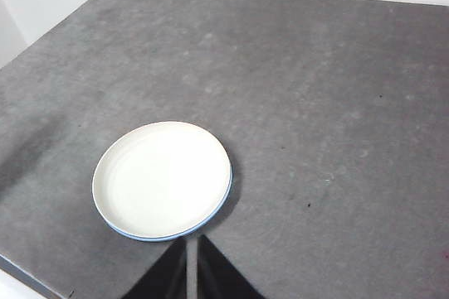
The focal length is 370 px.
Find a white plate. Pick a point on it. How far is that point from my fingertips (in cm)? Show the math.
Where the fingertips would meet: pixel (193, 248), depth ≈ 12.3 cm
White plate: pixel (162, 180), depth ≈ 55.1 cm
Ahead = object depth - fingertip depth = 55.1 - 12.3 = 42.8 cm
Right of the fingertips ≈ -4.2 cm
Down from the fingertips ≈ 0.2 cm
Straight-line distance = sqrt(ahead^2 + right^2 + down^2) = sqrt(42.8^2 + (-4.2)^2 + 0.2^2) = 43.0 cm
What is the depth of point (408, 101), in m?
0.572
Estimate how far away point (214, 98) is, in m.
0.665
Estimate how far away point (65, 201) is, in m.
0.581
